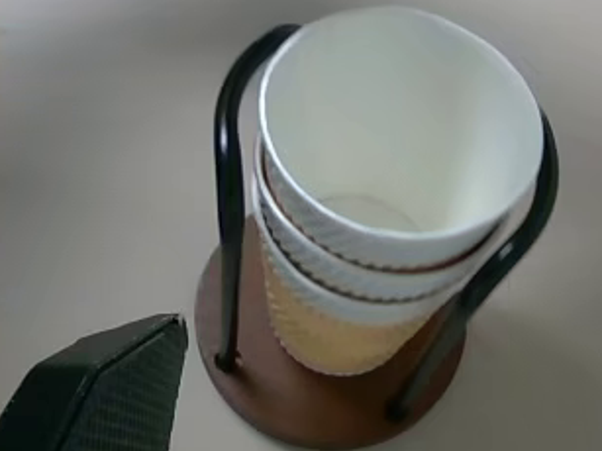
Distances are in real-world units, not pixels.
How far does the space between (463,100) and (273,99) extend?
53mm

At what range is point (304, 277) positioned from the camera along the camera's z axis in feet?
0.654

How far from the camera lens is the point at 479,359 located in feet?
0.978

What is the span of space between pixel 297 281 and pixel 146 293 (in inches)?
4.40

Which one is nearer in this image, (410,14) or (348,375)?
(410,14)

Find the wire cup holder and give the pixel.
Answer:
(324, 397)

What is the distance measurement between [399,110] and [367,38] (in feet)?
0.082

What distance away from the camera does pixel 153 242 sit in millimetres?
311

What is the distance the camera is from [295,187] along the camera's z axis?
0.558ft

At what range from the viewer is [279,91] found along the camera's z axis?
7.51 inches

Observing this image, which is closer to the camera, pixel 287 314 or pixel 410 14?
pixel 410 14

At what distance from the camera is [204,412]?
281 mm

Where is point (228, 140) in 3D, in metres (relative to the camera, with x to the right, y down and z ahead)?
(-0.019, -0.022, 0.208)

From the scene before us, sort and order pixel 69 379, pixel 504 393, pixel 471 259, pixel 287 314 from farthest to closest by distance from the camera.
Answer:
1. pixel 504 393
2. pixel 287 314
3. pixel 471 259
4. pixel 69 379

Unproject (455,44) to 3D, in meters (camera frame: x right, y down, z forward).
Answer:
(0.040, -0.047, 0.198)

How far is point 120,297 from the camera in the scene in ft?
0.981

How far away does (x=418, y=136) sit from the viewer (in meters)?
0.220

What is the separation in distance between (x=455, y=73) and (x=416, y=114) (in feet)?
0.060
